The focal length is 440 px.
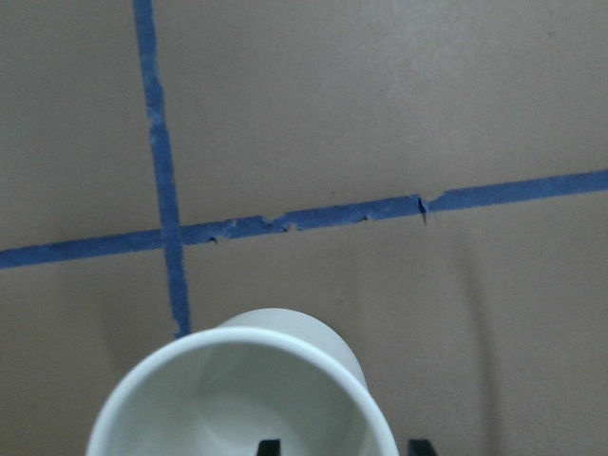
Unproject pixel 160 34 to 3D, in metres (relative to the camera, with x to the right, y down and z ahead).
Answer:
(-0.074, -0.098, 0.225)

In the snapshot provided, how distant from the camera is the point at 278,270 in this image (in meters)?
0.215

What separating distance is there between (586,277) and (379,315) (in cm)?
9.9

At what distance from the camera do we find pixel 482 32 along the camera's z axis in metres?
0.216

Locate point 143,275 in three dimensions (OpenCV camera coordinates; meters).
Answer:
(-0.080, 0.025, 0.218)

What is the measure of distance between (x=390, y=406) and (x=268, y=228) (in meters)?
0.103

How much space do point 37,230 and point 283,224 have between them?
125 millimetres

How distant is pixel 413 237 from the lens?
0.212 metres

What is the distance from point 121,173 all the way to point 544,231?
20.9 centimetres

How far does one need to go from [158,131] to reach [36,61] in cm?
7.6

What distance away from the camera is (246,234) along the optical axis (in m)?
0.217

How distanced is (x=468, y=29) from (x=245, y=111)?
117 mm

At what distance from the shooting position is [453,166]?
8.39 inches

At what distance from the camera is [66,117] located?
8.86 inches

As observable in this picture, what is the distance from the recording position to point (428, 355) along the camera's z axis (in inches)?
8.21

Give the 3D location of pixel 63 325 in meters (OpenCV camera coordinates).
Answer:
(-0.121, 0.049, 0.219)

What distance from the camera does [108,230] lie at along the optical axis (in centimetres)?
22.0

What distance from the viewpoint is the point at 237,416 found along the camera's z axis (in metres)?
0.207
